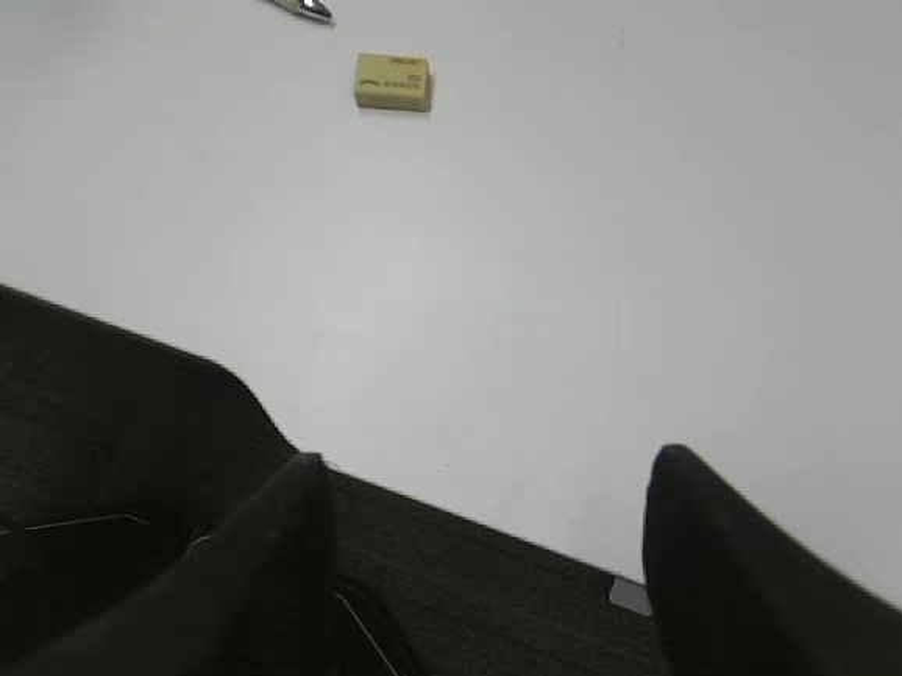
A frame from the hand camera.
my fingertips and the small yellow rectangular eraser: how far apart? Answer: 26.7 cm.
